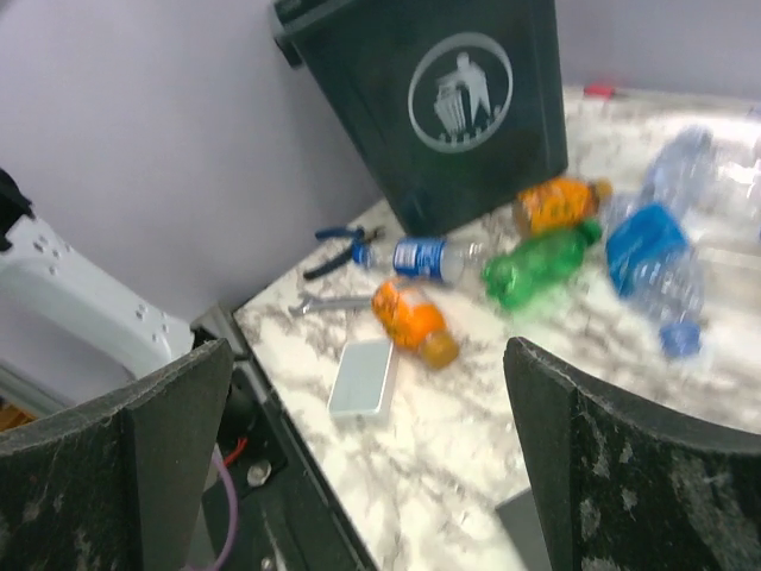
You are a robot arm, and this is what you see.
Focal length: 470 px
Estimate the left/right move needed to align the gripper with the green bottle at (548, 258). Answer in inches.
From here, 8 inches to the right.
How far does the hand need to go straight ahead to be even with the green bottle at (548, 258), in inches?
About 11 inches.
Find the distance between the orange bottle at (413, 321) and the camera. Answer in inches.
About 21 inches.
